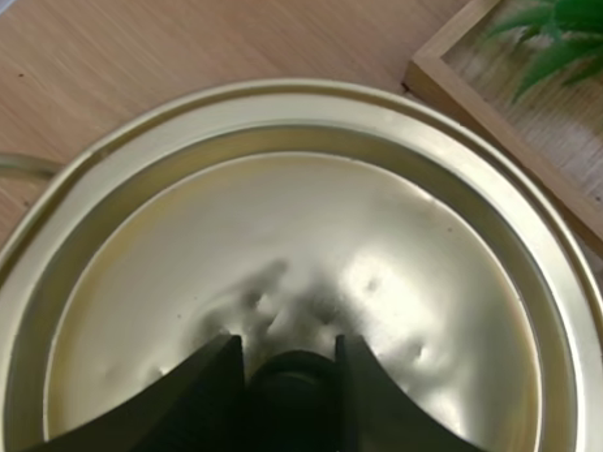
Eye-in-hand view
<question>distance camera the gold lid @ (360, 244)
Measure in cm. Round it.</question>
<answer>Roughly 14 centimetres.</answer>
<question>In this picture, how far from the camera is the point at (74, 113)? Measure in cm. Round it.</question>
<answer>Roughly 22 centimetres from the viewpoint.</answer>
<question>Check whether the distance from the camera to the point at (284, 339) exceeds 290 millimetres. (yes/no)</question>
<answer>No</answer>
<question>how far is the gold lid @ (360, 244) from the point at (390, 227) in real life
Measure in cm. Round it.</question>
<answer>About 1 centimetre.</answer>
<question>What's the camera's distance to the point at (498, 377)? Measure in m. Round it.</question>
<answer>About 0.13 metres.</answer>
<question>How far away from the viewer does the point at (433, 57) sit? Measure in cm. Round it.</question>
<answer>Maybe 19 centimetres.</answer>
